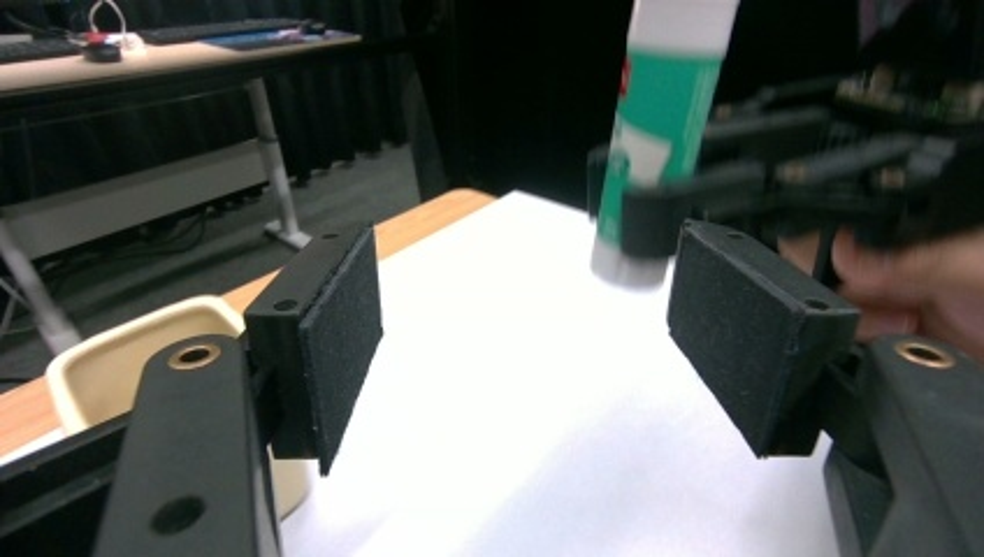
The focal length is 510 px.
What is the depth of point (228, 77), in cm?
104.0
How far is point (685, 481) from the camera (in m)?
0.294
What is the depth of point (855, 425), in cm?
6.9
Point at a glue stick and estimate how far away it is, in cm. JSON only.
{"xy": [678, 29], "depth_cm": 12.5}
